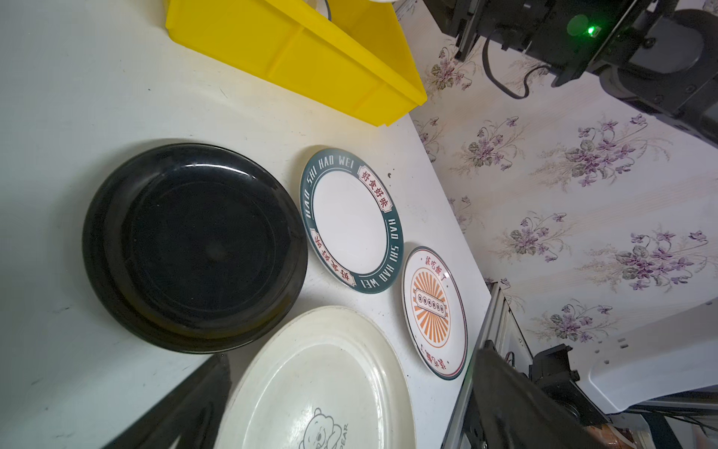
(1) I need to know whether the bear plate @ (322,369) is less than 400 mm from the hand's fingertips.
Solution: yes
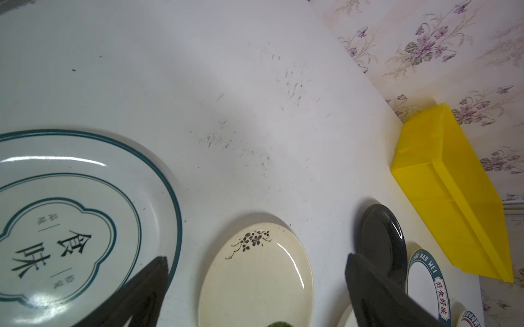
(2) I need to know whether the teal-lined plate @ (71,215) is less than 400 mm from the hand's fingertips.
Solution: yes
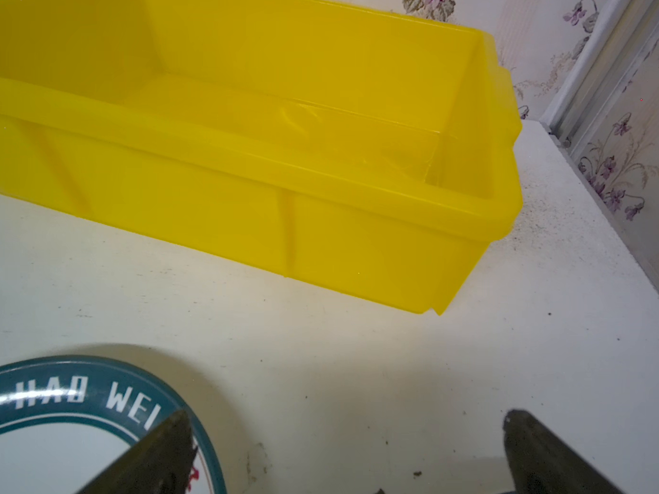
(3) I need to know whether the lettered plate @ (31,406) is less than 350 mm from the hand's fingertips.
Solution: yes
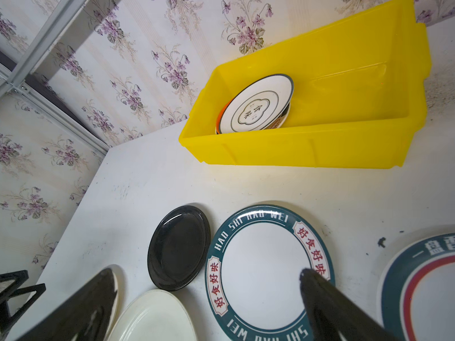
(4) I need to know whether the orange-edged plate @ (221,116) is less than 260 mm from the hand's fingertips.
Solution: no
